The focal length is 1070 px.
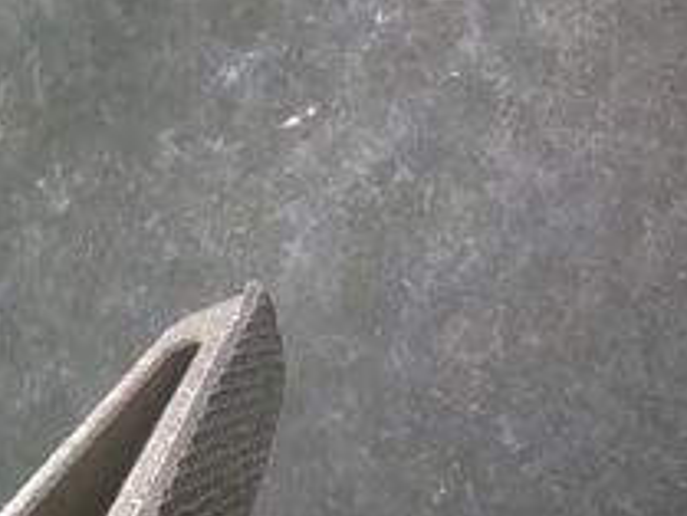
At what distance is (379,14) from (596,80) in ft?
0.235

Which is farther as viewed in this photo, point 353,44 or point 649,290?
point 353,44

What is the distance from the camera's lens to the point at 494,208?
0.270m

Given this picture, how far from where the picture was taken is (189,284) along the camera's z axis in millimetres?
309

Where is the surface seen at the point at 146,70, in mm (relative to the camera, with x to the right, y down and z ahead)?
(-56, -55, 350)

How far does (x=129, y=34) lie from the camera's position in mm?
360

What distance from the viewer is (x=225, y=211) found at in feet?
1.026

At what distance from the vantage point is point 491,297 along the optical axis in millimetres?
261

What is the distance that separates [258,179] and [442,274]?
0.068 metres

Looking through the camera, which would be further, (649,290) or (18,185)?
(18,185)

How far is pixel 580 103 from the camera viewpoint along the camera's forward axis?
26.9 cm

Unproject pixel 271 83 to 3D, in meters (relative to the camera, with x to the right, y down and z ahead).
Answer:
(-0.018, -0.049, 0.323)

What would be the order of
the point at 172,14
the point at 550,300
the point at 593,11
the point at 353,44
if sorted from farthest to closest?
1. the point at 172,14
2. the point at 353,44
3. the point at 593,11
4. the point at 550,300

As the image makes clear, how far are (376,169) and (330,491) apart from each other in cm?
8.6

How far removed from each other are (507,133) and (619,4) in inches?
1.73

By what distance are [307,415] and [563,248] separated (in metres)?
0.077

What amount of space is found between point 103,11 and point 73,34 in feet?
0.039

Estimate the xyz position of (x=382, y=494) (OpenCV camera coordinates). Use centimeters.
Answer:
(1.0, 5.6, 25.5)

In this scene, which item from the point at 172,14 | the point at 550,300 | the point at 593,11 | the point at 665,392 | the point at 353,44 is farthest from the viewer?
the point at 172,14

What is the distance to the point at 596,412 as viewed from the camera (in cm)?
23.5

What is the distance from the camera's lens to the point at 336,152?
0.302 meters

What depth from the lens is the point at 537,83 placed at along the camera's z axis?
0.278 m

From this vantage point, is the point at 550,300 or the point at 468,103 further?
the point at 468,103
